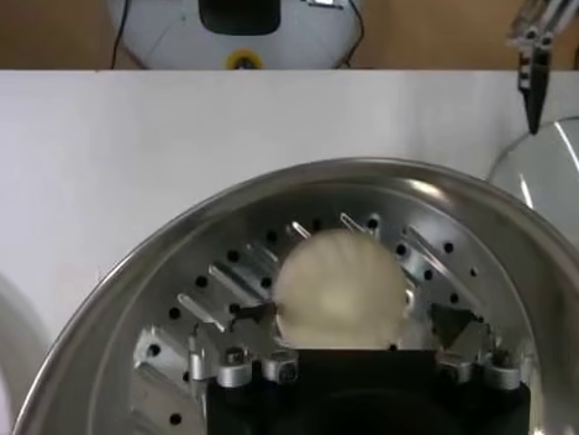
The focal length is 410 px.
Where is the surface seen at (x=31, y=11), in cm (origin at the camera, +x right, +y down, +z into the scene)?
(-61.3, -49.2, 103.6)

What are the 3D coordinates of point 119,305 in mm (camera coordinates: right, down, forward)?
(-80, 42, 202)

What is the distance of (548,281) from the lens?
0.713ft

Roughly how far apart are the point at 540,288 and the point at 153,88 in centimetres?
34.9

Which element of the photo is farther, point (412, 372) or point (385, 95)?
point (385, 95)

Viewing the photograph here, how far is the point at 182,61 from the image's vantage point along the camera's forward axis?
842 millimetres

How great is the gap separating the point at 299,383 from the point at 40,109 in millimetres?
345

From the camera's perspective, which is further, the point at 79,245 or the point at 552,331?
the point at 79,245

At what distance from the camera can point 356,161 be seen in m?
0.174

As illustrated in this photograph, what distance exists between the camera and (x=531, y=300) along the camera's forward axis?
0.243m

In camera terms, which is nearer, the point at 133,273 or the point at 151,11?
the point at 133,273

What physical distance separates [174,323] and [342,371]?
0.394ft

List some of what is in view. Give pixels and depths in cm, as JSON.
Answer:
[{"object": "tray", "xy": [184, 308], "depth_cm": 23.6}]

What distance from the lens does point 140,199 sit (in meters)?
0.376

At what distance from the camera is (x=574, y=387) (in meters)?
0.228

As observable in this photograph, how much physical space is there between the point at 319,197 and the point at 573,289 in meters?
0.150

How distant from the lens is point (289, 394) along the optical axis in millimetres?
139

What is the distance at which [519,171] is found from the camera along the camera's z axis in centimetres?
41.2
